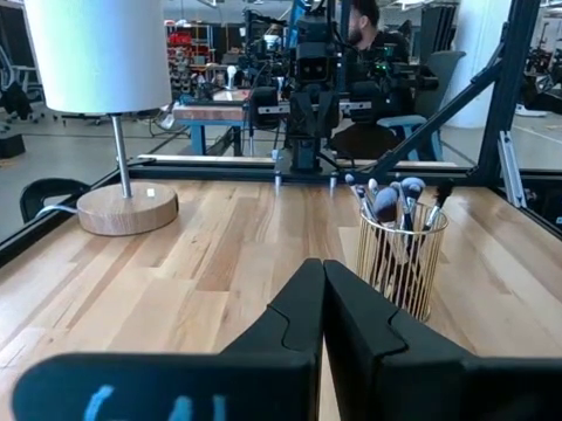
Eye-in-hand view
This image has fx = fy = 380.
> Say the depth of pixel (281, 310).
7.2 centimeters
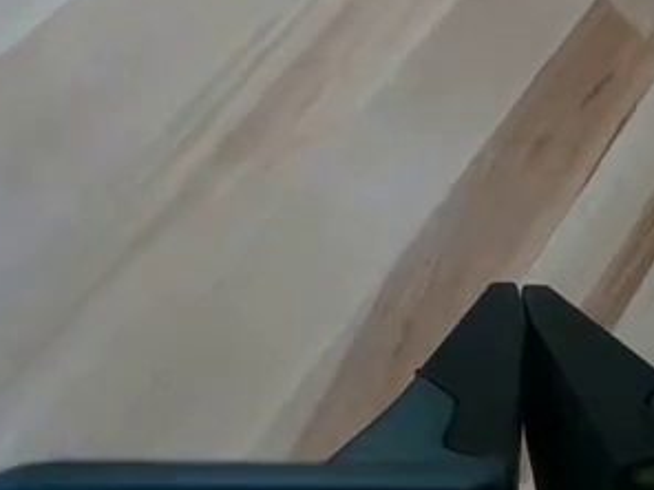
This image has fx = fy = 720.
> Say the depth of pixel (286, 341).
24.2 centimeters
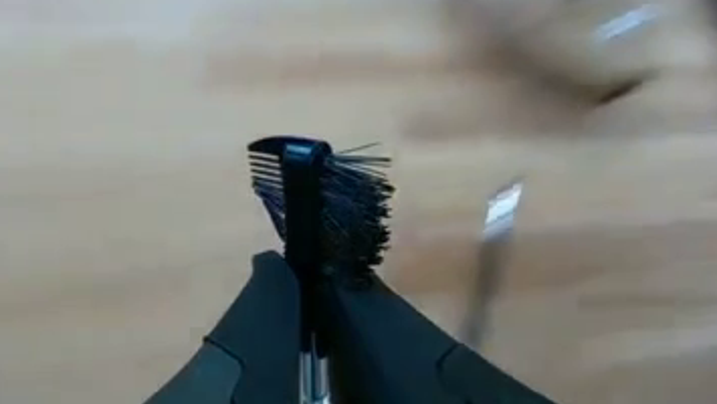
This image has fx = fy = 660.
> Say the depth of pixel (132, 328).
27.4 centimeters
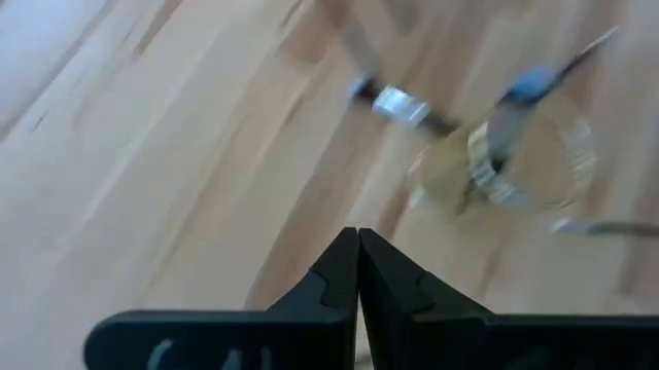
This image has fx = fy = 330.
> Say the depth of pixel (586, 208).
32.4 centimeters
